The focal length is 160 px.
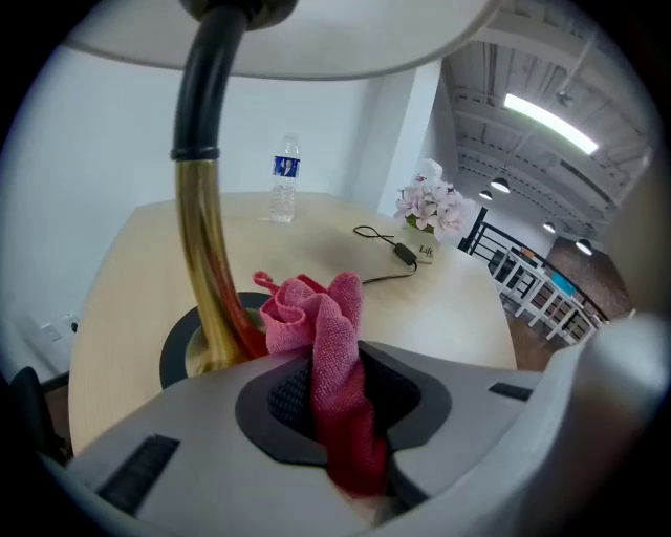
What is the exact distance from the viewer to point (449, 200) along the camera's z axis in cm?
27.4

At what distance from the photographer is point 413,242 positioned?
0.362m

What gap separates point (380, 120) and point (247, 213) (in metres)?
1.183

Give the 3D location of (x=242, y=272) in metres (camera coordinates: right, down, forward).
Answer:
(-0.136, 0.011, 0.208)

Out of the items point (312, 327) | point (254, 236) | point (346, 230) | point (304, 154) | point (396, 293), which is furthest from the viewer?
point (304, 154)

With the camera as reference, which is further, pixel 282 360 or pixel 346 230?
pixel 346 230

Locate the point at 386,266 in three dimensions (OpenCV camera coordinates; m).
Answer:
(0.102, 0.005, 0.319)

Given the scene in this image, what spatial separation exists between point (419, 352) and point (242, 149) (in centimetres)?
86.5

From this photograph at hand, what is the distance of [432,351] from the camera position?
16.2 cm

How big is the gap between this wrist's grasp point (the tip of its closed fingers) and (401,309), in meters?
0.139

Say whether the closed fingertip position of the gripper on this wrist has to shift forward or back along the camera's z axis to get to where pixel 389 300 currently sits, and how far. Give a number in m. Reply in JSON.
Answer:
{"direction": "forward", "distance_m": 0.121}

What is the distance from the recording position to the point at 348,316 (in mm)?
102

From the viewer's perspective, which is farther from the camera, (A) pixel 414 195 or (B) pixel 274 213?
(B) pixel 274 213

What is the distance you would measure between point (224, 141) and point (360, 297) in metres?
0.781

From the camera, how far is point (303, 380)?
0.070 metres

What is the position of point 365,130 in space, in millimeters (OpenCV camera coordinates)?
(208, -992, 948)

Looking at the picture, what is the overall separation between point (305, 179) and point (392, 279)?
0.833 metres

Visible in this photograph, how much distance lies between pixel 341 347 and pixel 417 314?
0.183 meters

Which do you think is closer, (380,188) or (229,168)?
(229,168)

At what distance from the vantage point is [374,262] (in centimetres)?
32.4

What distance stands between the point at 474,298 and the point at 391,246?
0.246 meters

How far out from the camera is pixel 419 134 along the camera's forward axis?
1050 millimetres

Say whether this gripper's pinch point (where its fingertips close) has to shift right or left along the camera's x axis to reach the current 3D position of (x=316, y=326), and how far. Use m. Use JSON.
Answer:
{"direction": "left", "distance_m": 0.021}

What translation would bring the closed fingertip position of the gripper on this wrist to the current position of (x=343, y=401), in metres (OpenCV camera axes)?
(-0.005, 0.019, -0.042)

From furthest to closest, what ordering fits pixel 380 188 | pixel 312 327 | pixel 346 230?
pixel 380 188
pixel 346 230
pixel 312 327

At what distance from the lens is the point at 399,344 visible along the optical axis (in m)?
0.165

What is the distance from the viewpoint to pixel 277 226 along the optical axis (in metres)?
0.373
